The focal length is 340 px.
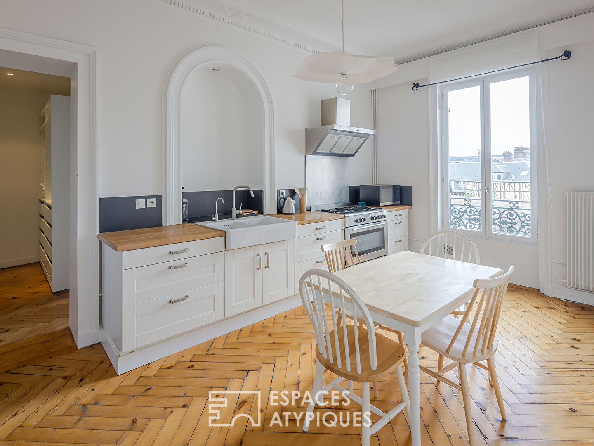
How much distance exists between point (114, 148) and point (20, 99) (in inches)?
148

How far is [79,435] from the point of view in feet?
5.71

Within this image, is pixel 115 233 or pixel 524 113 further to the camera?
pixel 524 113

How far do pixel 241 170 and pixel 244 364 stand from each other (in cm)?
226

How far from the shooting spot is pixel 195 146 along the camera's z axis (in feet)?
11.6

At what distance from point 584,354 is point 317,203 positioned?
9.52 ft

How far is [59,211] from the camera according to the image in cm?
386

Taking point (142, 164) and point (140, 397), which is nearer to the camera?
point (140, 397)

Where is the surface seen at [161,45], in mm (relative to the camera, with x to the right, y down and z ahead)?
(-1181, -1550, 2924)

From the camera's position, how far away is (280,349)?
105 inches

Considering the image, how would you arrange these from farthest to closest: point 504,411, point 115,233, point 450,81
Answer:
1. point 450,81
2. point 115,233
3. point 504,411

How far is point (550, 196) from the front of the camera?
145 inches

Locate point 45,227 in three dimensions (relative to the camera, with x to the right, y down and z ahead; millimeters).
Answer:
(-3393, 65, 4480)

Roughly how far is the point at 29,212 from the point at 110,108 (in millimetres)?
3827

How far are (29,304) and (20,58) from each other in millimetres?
2519

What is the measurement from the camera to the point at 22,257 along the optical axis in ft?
17.2

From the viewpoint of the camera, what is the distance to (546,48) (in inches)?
141

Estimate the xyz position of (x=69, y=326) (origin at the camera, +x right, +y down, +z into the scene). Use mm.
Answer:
(-2069, 934, 3021)

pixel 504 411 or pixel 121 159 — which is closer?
pixel 504 411

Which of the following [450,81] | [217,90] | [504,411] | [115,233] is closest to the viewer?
[504,411]

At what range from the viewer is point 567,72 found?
3.52 m

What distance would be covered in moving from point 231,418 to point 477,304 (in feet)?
8.90

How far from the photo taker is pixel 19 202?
513cm
